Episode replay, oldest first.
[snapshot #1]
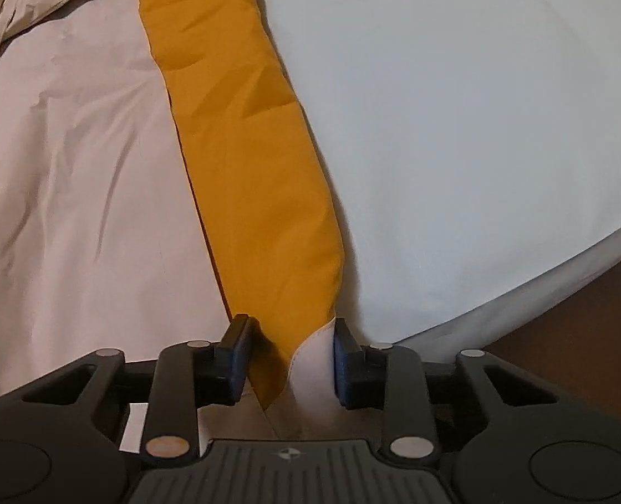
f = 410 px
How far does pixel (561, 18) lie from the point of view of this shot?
21.5 cm.
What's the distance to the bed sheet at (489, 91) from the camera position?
20.2 cm.
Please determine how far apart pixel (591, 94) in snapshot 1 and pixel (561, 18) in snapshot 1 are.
7.0 cm.
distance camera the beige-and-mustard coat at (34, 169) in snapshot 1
19.9 cm.
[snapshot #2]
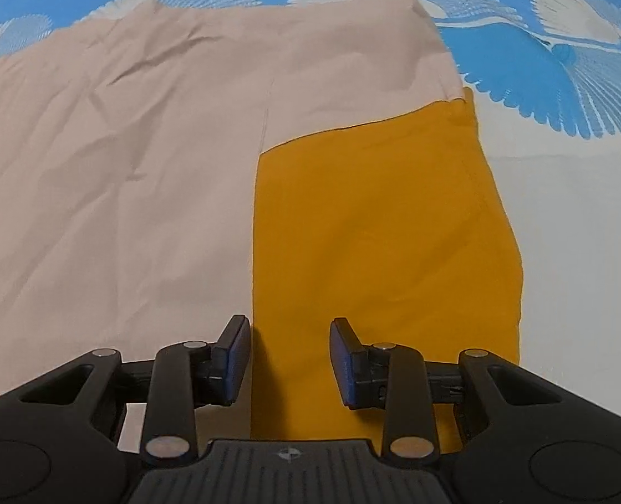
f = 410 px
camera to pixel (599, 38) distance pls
36.5 cm.
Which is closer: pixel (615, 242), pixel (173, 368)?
Pixel (173, 368).
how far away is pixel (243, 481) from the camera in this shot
5.2 cm.
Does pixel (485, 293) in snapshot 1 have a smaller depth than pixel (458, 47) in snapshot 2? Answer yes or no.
Yes.
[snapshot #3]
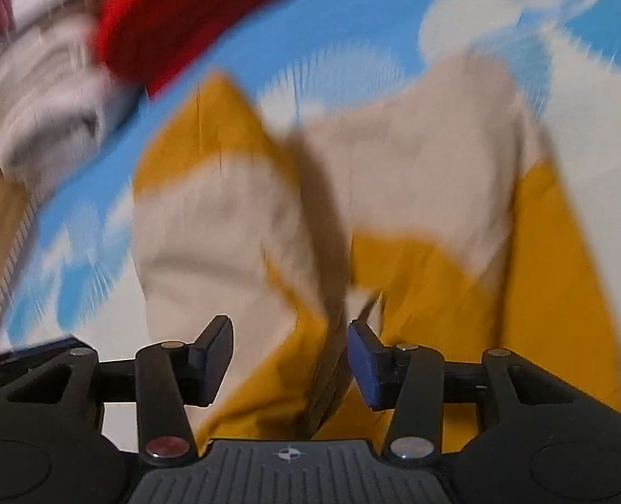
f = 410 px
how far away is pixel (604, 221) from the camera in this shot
23.5 cm.
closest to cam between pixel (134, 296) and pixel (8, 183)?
Pixel (134, 296).
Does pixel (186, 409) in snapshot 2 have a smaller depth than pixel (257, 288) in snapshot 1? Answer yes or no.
Yes.
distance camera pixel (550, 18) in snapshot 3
32.7 cm.
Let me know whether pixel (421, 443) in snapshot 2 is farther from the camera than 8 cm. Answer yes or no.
No.
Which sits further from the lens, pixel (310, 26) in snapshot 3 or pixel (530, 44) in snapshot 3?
Pixel (310, 26) in snapshot 3.
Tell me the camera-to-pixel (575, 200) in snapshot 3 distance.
25.5 cm.
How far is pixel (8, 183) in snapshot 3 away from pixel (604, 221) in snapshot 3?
150.3 cm.
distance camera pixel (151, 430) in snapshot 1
6.1 cm.
